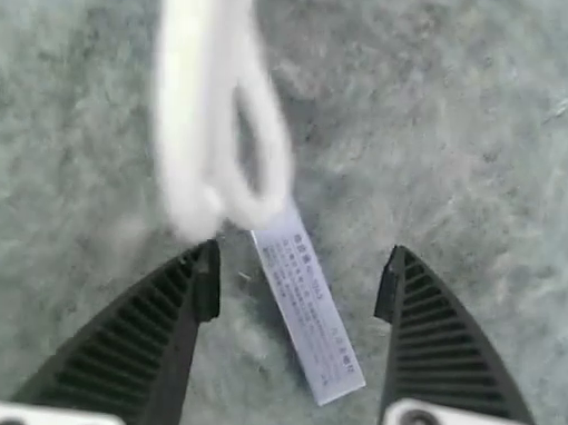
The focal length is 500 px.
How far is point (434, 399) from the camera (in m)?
0.082
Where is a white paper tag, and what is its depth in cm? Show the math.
Pixel: (310, 325)
Opposite edges: (273, 221), (342, 395)
Apparent span = √((342 - 273)² + (395 - 221)²) = 187 px
Physical span ≈ 5.8 cm
Distance from the camera = focal length × physical span / apparent span = 500 × 5.8 / 187 = 15.5 cm
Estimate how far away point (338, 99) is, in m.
0.169
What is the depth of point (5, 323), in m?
0.153
